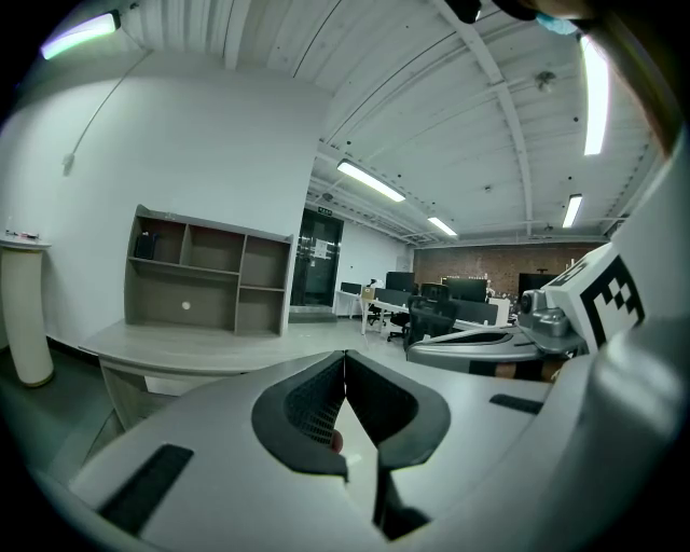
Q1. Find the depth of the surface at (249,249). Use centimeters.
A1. The camera is 86.4 centimeters from the surface at (249,249).

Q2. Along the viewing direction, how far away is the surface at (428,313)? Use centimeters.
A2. The camera is 147.5 centimeters from the surface at (428,313).

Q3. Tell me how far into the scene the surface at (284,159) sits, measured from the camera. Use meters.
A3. The depth is 0.946 meters.

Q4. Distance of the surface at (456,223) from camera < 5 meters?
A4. yes

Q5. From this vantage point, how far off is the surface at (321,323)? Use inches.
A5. The surface at (321,323) sits about 136.2 inches away.

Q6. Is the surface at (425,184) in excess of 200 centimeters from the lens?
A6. yes

